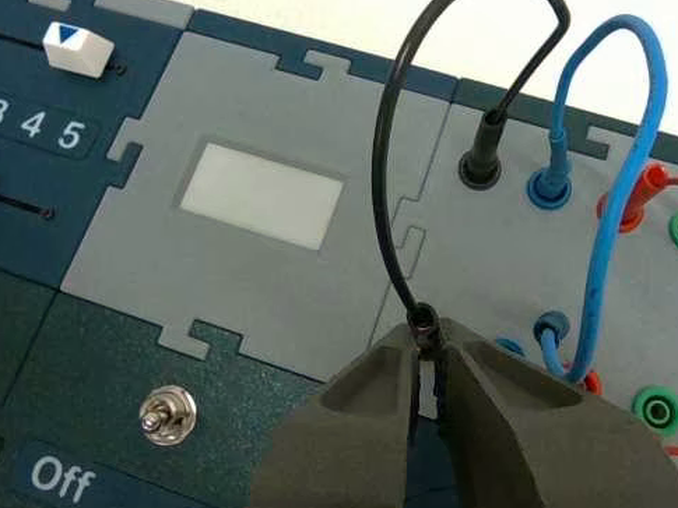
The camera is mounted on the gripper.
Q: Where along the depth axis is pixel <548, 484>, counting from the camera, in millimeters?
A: 70
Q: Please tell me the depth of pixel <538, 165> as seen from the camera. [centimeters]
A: 18.5
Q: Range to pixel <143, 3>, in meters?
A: 0.219
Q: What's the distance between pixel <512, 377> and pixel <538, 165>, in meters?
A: 0.103
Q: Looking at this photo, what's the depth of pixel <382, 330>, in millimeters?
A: 179
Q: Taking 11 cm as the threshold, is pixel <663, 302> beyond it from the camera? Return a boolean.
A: true
